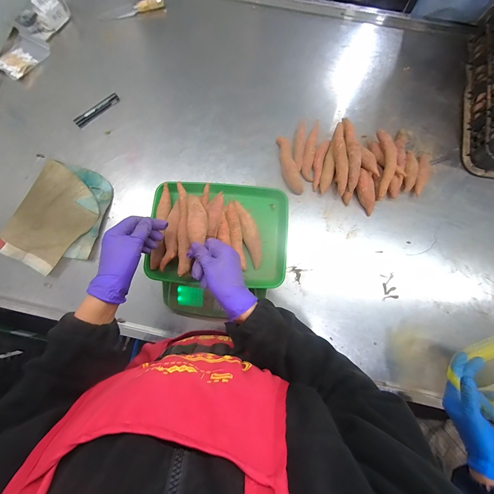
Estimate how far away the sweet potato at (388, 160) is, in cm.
62.9
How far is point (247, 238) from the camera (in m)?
0.507
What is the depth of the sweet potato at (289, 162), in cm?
67.2
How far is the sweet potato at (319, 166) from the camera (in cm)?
67.5
